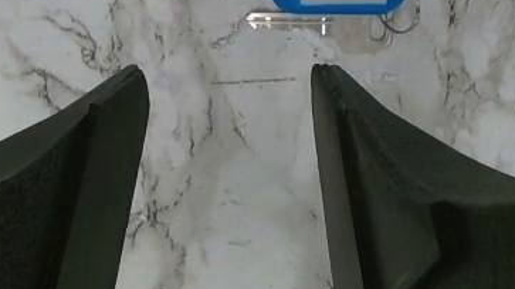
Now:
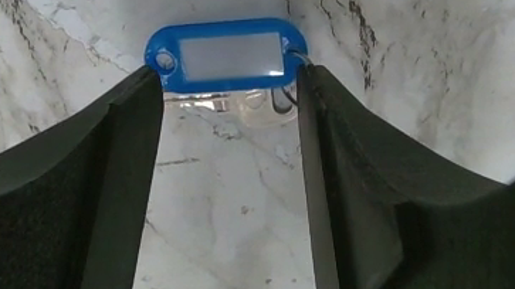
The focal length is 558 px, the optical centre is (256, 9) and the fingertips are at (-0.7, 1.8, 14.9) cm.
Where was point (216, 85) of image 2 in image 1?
[325, 9]
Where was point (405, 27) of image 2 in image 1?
out of view
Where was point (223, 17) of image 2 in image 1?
out of view
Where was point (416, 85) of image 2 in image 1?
[492, 27]
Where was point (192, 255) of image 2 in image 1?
[273, 171]
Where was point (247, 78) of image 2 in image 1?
[353, 5]
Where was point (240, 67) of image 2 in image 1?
out of view
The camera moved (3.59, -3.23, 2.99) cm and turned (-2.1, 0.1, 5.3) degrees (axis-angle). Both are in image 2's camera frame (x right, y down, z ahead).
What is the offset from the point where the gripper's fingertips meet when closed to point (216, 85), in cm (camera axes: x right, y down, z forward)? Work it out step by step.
Match in image 1: (325, 9)
Lens distortion: small
Corrected for the turn = (325, 9) rotated by (2.1, -0.1, -5.3) degrees = (323, -18)
Shift in x = 323 - 216 = 107 px
Pixels from centre = 323 - 256 = 67 px
Depth = (focal length * move right - pixels from centre * move ahead) / shift = (558 * 3.59 - 67 * 2.99) / 107 = (2003.22 - 200.33) / 107 = 1802.89 / 107 = 16.8 cm
Right of the camera = (x - centre x) * depth / focal length = (216 - 256) * 16.8 / 558 = -1.2 cm
Down from the camera = (y - centre y) * depth / focal length = (85 - 9) * 16.8 / 558 = 2.3 cm
Offset = (right, down, depth) - fingertips = (-1.2, 2.3, 16.8) - (-0.7, 1.8, 14.9) = (-0.5, 0.5, 1.9) cm
Is that point where the fingertips would close? maybe
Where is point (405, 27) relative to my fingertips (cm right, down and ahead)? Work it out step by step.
Match in image 1: out of view, so can't triangulate
Depth ~ 16.3 cm
Right of the camera = (x - centre x) * depth / focal length = (405 - 256) * 16.3 / 558 = 4.4 cm
Down from the camera = (y - centre y) * depth / focal length = (27 - 9) * 16.3 / 558 = 0.5 cm
Offset = (right, down, depth) - fingertips = (4.4, 0.5, 16.3) - (-0.7, 1.8, 14.9) = (5.1, -1.3, 1.4) cm
Is that point where the fingertips would close? no
